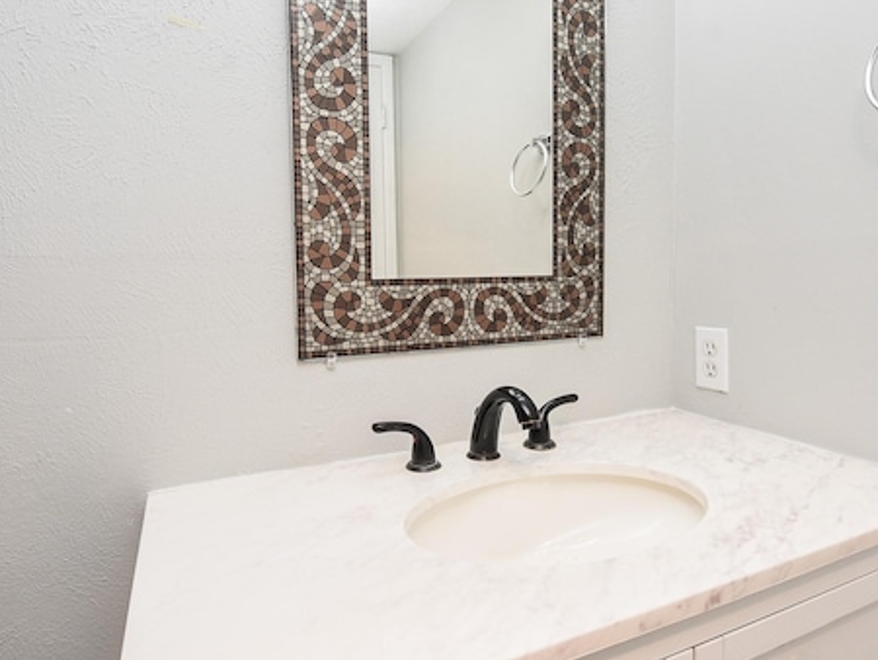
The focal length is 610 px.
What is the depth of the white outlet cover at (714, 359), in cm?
123.1
